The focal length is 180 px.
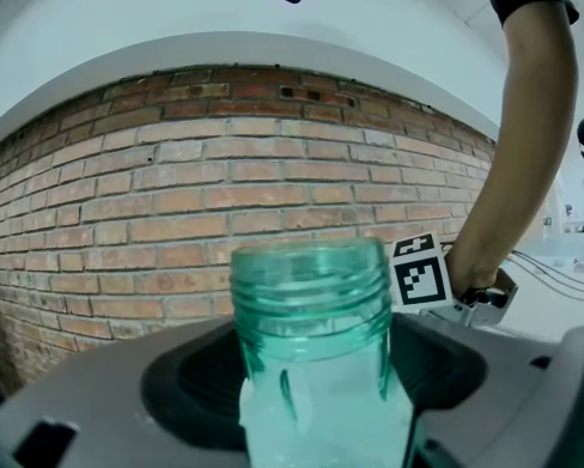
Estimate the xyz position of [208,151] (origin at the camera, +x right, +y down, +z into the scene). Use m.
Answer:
(-0.198, -0.188, 0.391)

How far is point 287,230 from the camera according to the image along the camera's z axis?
0.417 m

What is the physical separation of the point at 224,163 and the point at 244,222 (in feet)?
0.473

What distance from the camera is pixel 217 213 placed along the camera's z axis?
0.394 metres

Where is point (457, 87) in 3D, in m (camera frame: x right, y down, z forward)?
(0.582, -0.548, 0.373)

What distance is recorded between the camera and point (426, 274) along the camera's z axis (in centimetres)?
15.7

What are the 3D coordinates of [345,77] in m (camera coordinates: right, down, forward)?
(0.150, -0.504, 0.447)

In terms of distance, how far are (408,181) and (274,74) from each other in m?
0.515

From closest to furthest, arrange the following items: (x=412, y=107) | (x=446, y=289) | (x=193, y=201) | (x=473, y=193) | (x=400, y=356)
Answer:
(x=400, y=356) < (x=446, y=289) < (x=193, y=201) < (x=412, y=107) < (x=473, y=193)

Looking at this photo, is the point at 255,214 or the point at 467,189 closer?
the point at 255,214

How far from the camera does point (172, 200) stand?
0.377m

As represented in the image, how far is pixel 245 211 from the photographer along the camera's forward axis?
1.333ft

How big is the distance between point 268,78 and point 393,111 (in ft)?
1.356

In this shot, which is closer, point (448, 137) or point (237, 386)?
point (237, 386)

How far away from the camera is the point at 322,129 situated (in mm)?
435

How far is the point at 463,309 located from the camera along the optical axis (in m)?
0.132

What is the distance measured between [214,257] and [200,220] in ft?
0.282

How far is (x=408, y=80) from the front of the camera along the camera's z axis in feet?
1.203

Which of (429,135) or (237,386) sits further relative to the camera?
(429,135)

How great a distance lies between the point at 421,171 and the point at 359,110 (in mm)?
292

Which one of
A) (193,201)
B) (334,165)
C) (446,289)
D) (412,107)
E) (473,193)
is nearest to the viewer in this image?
(446,289)

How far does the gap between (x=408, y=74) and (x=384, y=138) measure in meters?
0.211

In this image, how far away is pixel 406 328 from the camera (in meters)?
0.061
